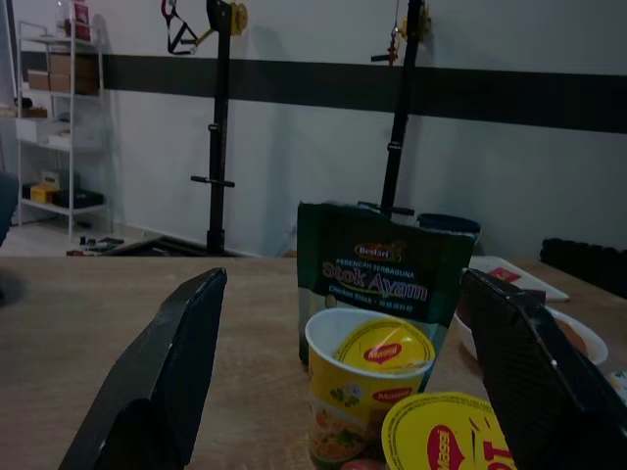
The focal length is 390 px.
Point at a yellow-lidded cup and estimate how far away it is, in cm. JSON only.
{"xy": [351, 399], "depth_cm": 26.9}
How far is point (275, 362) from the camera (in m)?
0.39
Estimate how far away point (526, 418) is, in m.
0.07
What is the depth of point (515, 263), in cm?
78.7
